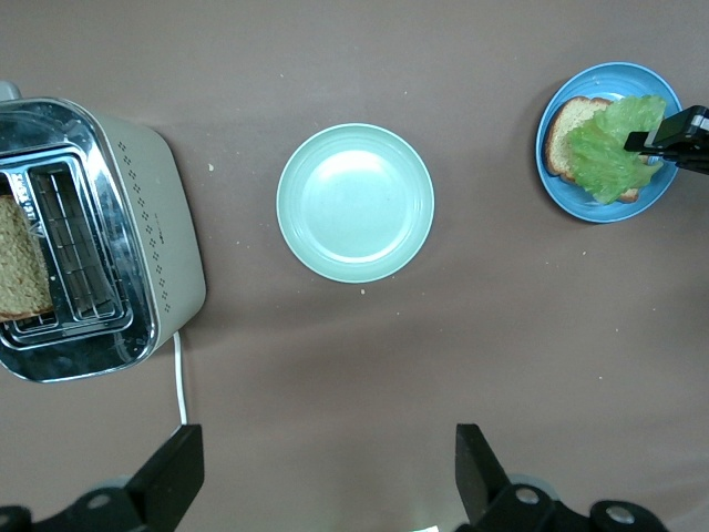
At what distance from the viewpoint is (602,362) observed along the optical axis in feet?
2.063

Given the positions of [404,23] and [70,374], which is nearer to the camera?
[70,374]

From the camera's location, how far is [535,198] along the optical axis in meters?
0.579

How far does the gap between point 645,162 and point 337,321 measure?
0.436 metres

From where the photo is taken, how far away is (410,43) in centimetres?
53.4

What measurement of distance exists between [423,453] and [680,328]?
0.422 m

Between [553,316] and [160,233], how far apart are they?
52.2cm

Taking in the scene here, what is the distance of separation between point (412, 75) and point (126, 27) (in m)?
0.351

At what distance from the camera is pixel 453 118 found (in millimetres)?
553

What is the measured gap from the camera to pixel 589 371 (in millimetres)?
630

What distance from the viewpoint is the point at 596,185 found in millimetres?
541

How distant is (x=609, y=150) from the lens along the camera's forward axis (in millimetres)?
512

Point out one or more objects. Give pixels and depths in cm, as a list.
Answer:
- mint-green plate (356,201): 56.0 cm

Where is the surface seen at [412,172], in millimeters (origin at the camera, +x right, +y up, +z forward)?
(70, 125, 548)

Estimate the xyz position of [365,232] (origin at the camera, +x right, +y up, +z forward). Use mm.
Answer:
(9, 51, 567)

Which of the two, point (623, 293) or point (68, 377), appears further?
point (623, 293)

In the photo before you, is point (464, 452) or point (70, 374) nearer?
point (464, 452)

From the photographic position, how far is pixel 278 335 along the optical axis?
0.592 metres
